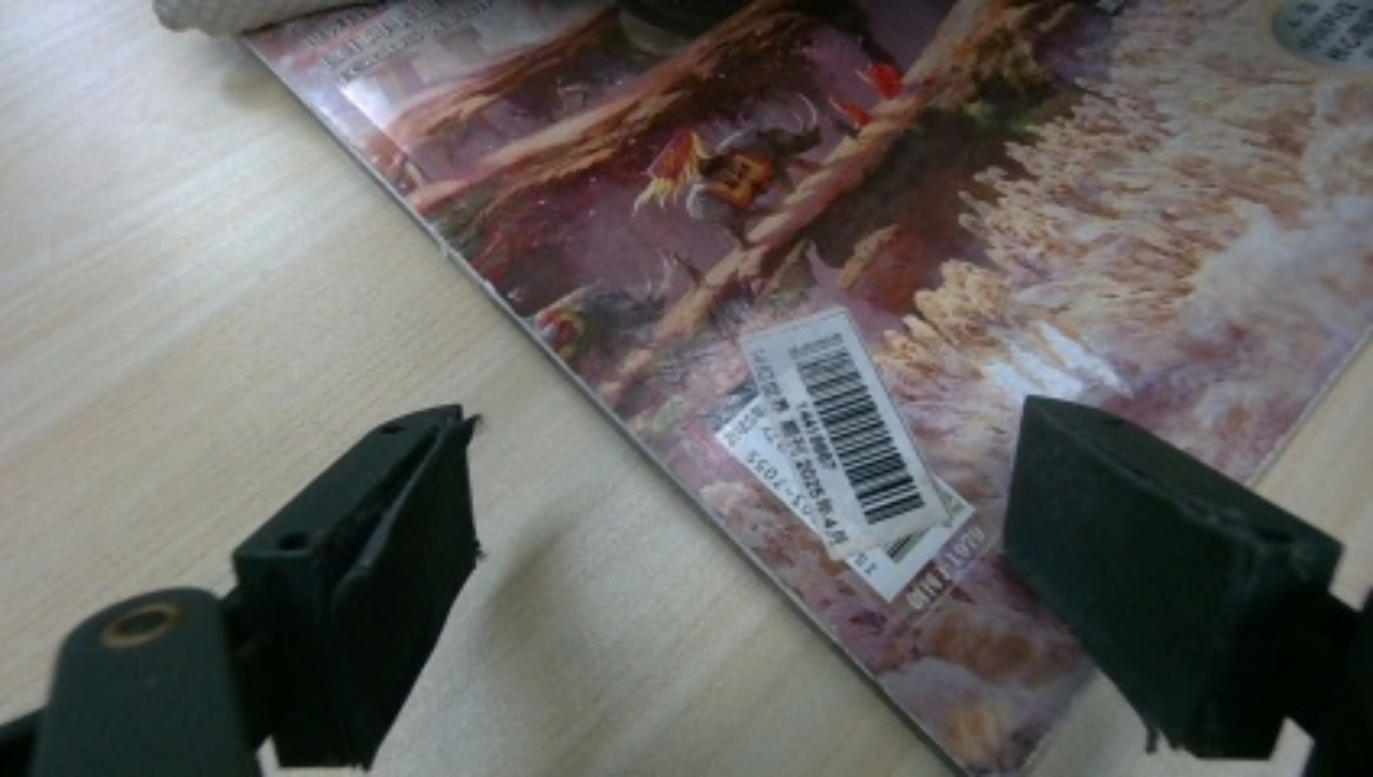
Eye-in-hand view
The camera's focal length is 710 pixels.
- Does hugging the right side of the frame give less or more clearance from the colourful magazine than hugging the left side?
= less
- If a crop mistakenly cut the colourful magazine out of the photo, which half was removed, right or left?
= right
